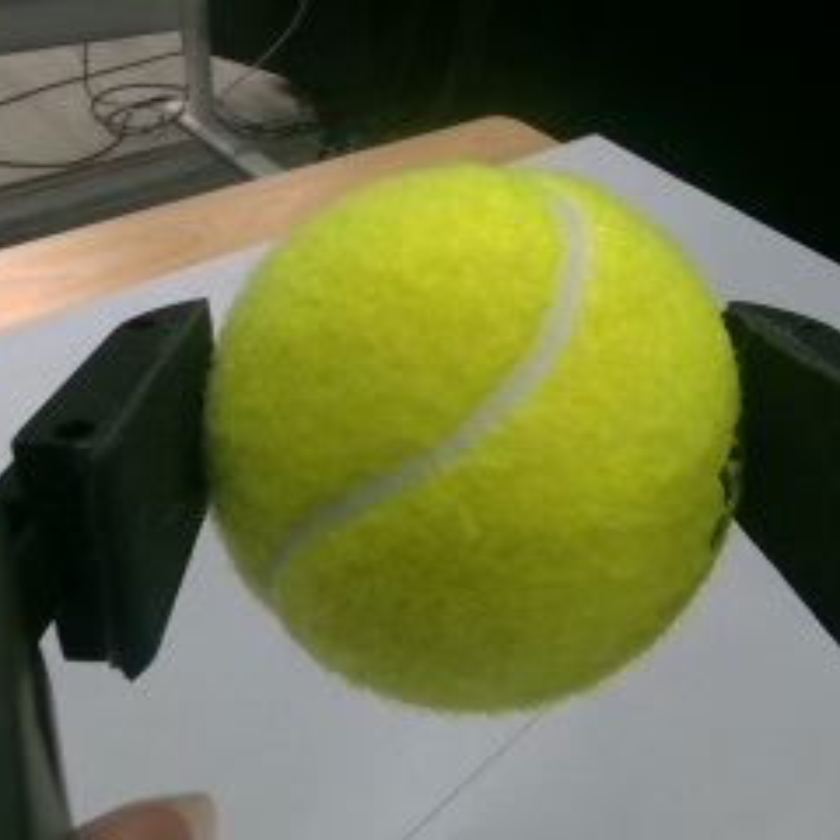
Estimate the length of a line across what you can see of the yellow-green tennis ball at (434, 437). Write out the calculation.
True size ≈ 6.3 cm
Opposite edges: (208, 437), (733, 437)
Size in pixels = 733 - 208 = 525 px
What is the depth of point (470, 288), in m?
0.080
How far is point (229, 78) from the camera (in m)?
2.191
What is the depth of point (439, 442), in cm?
7.9
